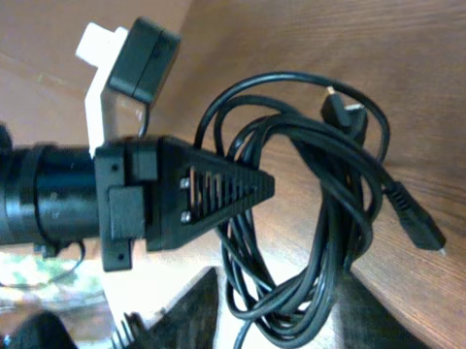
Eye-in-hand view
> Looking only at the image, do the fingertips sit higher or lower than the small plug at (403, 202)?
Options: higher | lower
lower
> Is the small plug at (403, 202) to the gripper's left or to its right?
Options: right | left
right
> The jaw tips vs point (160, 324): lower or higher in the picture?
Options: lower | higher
higher
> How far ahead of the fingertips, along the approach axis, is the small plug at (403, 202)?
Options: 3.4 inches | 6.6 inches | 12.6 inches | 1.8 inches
3.4 inches
